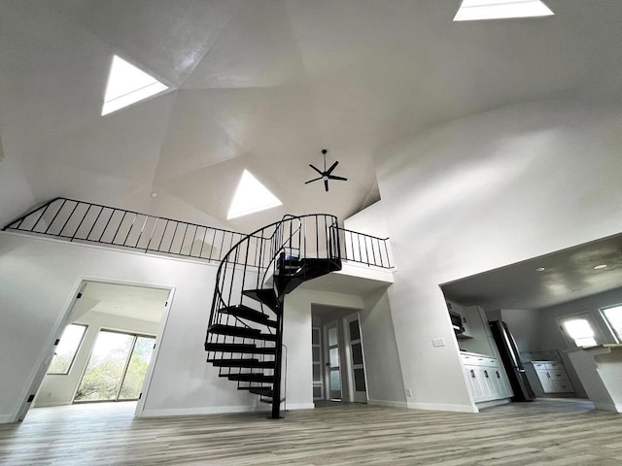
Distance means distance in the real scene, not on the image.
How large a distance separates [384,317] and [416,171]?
3265 millimetres

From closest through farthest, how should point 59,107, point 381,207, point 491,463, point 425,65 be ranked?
point 491,463
point 59,107
point 425,65
point 381,207

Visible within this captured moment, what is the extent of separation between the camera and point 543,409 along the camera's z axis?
386 cm

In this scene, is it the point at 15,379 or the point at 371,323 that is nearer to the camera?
the point at 15,379

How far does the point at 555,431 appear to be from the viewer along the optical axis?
222cm

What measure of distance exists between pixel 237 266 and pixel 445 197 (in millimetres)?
4267

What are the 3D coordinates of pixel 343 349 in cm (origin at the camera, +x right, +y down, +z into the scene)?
(81, 292, 621)

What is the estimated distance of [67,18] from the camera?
296cm

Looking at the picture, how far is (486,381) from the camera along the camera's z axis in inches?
181

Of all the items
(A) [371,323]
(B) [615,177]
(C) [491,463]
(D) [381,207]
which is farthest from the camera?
(D) [381,207]

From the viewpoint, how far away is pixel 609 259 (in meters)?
3.85

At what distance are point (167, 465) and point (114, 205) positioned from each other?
19.2 ft

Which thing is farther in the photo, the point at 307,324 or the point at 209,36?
the point at 307,324

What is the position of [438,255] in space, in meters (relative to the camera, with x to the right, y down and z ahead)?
(2.32, 0.41, 4.52)

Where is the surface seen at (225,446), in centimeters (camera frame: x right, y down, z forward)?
(-63, 159, 185)

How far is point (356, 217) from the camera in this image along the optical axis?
7.73 m

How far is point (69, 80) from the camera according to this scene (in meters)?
3.37

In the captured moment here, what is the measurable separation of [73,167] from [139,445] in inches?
187

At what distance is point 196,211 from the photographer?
672 cm

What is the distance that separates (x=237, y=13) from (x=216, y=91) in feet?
4.49

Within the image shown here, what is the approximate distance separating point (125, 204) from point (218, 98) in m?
3.27

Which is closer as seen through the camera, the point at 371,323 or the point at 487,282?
the point at 487,282

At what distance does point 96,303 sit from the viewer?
6.34 m
